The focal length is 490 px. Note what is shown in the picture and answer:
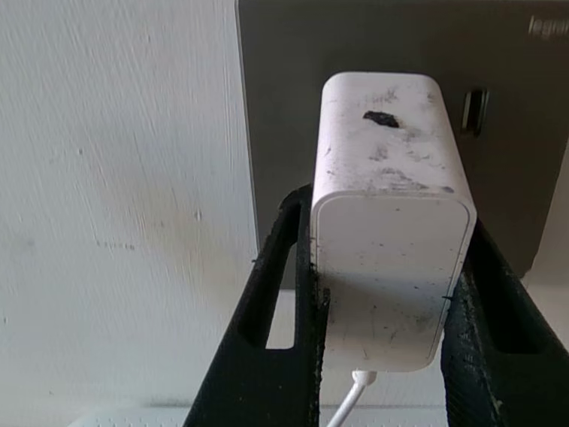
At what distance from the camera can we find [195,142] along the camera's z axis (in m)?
0.162

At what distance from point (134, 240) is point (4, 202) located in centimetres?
4.7

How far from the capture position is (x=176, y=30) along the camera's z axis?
14.5 centimetres

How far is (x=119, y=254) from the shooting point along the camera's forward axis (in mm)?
189

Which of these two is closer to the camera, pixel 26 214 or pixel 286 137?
pixel 286 137

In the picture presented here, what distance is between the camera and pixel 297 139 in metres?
0.144

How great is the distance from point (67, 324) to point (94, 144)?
0.086m

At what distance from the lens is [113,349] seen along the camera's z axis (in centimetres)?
21.4

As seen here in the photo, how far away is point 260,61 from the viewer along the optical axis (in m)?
0.135

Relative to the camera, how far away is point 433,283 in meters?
0.097

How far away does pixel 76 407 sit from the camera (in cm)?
23.5

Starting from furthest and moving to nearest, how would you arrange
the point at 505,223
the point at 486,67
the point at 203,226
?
1. the point at 203,226
2. the point at 505,223
3. the point at 486,67

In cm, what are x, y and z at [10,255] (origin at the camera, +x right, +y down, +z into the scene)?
(-10.4, 1.6, 19.6)

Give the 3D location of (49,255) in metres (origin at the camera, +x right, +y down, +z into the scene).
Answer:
(-0.088, 0.016, 0.194)

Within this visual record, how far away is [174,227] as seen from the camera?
18.0 cm

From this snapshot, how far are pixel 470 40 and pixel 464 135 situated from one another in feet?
0.086

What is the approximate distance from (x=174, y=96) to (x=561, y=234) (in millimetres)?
137

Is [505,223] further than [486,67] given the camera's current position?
Yes

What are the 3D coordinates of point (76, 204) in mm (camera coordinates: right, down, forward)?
(-73, -3, 181)

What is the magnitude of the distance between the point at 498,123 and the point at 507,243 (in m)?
0.042

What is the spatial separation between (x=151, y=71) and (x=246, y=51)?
0.035 m

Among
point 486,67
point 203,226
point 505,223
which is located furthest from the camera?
point 203,226

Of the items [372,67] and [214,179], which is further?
[214,179]
